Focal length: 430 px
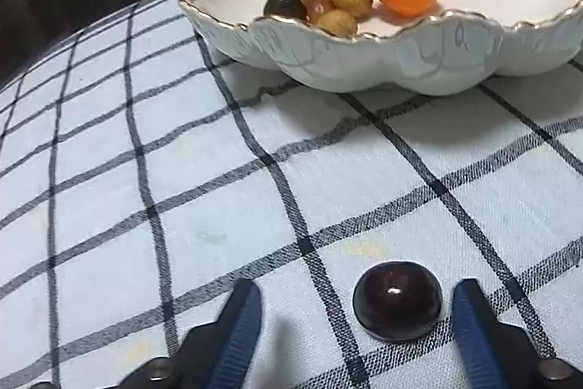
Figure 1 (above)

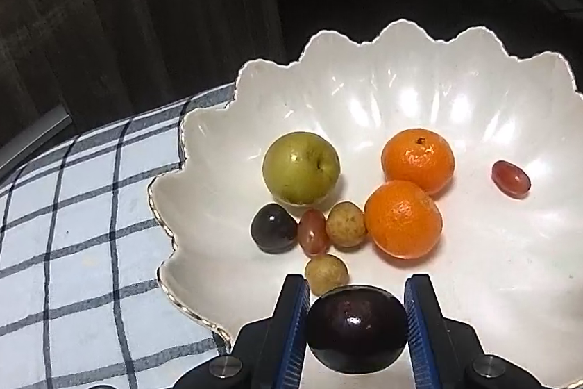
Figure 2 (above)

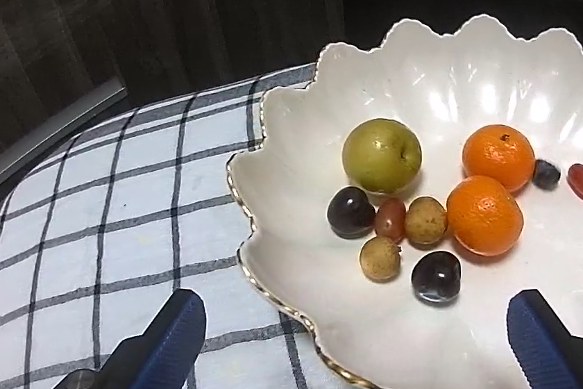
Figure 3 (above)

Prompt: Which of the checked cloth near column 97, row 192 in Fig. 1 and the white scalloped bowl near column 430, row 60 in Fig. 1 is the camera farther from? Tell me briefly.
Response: the checked cloth

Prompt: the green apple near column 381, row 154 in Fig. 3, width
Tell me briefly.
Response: Looks like 0.049 m.

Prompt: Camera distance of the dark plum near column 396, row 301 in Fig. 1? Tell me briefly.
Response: 0.124 m, roughly.

